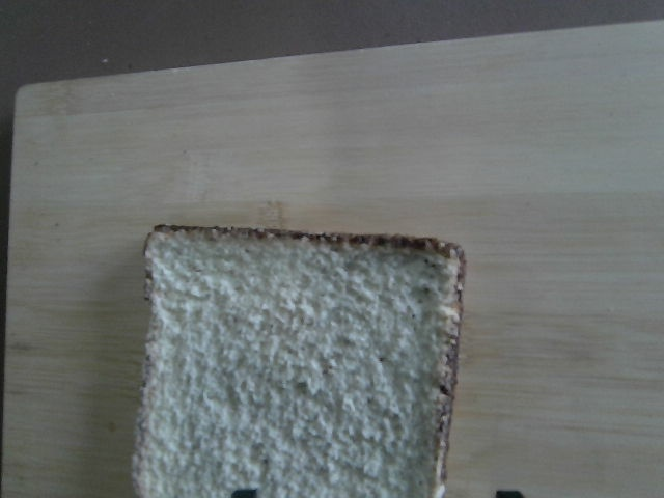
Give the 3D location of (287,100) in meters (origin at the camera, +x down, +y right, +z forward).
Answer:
(-0.055, -0.017, 0.180)

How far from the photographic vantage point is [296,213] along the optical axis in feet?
0.575

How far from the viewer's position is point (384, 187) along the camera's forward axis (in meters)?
0.168

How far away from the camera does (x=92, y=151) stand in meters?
0.196

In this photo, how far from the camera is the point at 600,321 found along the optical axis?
150 mm

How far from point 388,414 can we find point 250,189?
0.093 m

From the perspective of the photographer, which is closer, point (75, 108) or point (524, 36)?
point (524, 36)

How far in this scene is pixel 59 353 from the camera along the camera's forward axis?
0.631ft

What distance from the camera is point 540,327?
0.153m

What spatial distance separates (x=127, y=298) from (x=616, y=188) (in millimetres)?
178

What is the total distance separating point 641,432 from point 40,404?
21.6cm

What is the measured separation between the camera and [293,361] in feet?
0.534

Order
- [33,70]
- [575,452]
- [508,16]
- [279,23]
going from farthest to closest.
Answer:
[33,70] → [279,23] → [508,16] → [575,452]

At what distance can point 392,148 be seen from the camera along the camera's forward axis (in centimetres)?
16.9

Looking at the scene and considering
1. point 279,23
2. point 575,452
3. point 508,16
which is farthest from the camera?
point 279,23

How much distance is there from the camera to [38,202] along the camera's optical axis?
0.200 metres

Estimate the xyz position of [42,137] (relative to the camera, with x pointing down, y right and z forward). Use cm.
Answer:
(-4.7, -12.4, 20.3)

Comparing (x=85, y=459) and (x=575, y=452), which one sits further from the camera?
(x=85, y=459)

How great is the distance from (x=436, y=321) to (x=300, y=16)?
5.13 inches

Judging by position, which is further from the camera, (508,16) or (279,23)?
(279,23)

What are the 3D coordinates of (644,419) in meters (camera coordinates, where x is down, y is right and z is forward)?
(0.052, 0.095, 0.145)

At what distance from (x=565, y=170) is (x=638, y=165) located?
21 mm

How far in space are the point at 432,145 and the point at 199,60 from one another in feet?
0.345
